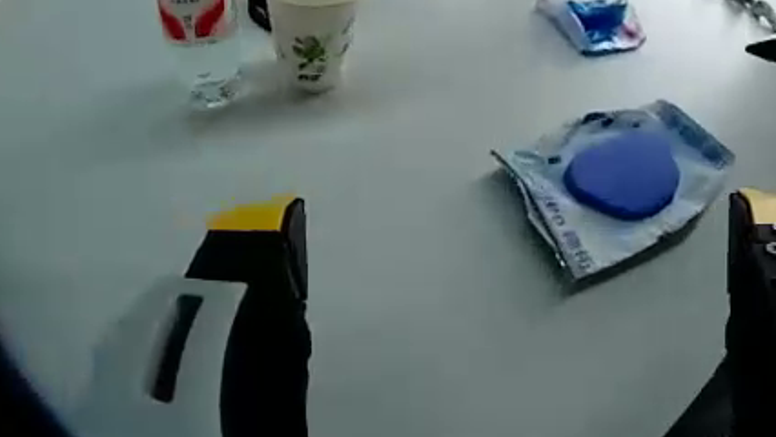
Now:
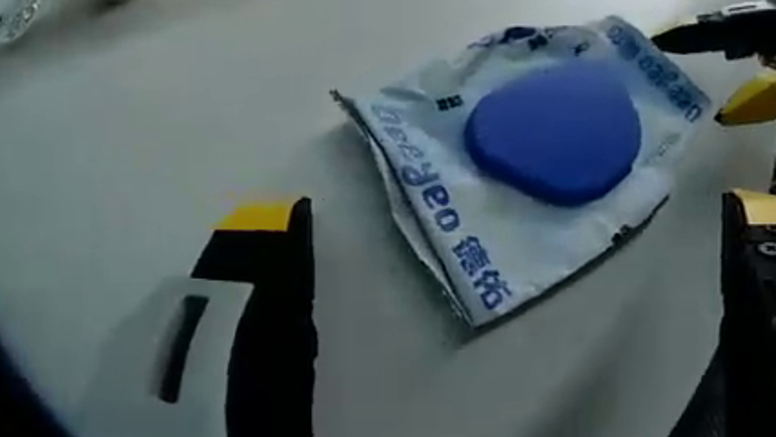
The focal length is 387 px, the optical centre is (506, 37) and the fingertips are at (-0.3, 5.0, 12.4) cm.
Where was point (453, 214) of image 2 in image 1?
[561, 218]
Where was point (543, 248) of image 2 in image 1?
[614, 241]
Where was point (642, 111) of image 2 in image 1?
[680, 164]
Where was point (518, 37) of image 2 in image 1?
[594, 119]
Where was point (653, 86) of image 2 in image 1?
[689, 147]
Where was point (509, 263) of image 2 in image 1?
[593, 246]
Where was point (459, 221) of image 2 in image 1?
[564, 222]
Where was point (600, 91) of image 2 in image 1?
[650, 152]
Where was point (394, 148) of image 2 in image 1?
[527, 181]
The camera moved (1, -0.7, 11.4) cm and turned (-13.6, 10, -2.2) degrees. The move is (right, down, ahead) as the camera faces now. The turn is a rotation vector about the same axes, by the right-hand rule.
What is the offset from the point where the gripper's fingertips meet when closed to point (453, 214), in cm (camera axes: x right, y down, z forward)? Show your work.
In image 1: (561, 218)
Lens distortion: too large to triangulate
Depth ~ 13.1 cm
Right of the camera ~ -1.9 cm
Down from the camera ~ 6.5 cm
From the fingertips = (right, down, depth) - fingertips = (-1.9, 6.5, 13.1) - (-0.3, 5.0, 12.4) = (-1.6, 1.5, 0.7) cm
Is that point where the fingertips would close? maybe
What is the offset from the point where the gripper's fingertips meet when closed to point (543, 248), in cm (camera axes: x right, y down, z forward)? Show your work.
In image 1: (614, 241)
Lens distortion: too large to triangulate
Depth ~ 14.0 cm
Right of the camera ~ 1.5 cm
Down from the camera ~ 8.6 cm
From the fingertips = (right, down, depth) - fingertips = (1.5, 8.6, 14.0) - (-0.3, 5.0, 12.4) = (1.8, 3.6, 1.6) cm
Is that point where the fingertips would close? no
